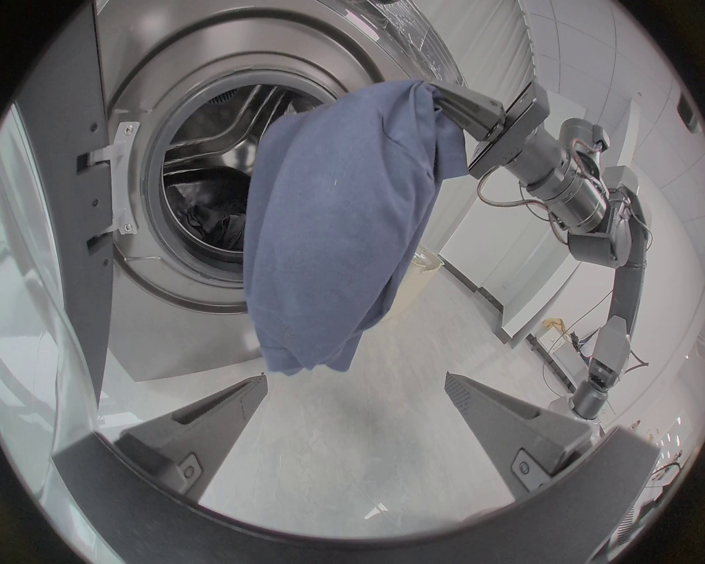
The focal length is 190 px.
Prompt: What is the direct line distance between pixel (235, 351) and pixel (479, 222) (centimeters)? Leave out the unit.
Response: 258.0

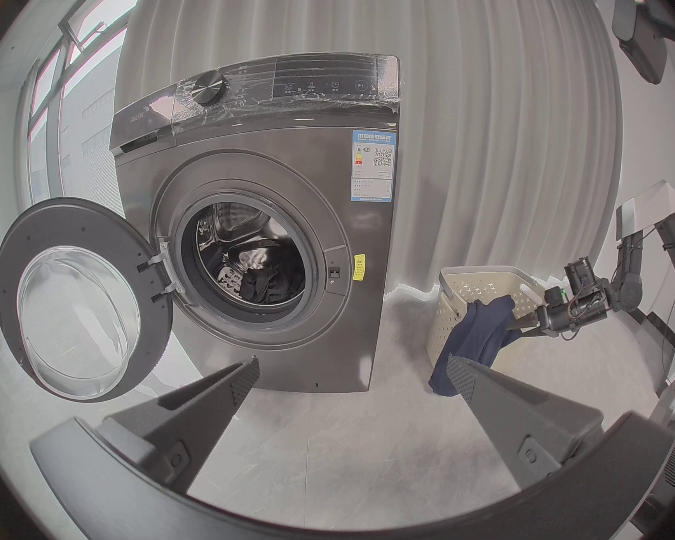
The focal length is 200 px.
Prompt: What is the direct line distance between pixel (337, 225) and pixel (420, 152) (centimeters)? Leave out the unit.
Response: 75.0

